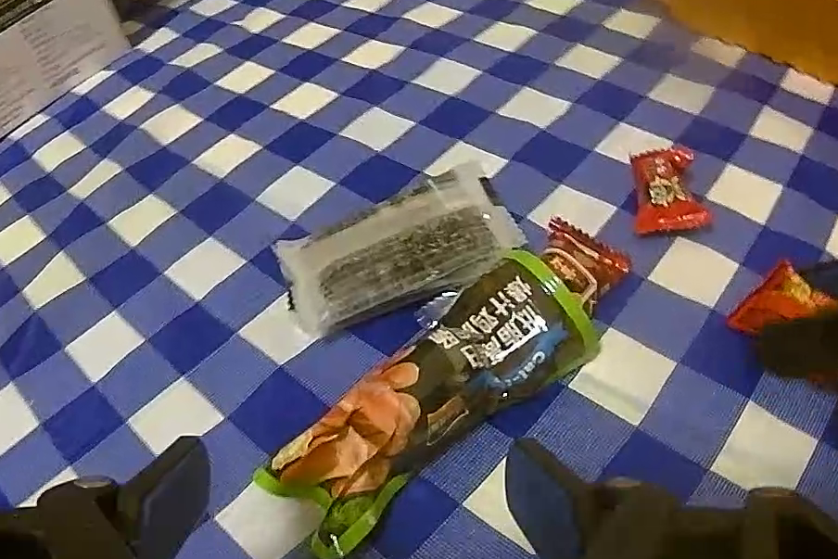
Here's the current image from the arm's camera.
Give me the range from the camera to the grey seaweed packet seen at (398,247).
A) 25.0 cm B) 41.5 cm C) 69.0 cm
A

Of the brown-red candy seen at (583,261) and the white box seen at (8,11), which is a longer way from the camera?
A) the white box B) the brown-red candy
A

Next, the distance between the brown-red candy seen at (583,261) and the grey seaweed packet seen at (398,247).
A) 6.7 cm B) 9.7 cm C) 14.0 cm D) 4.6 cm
A

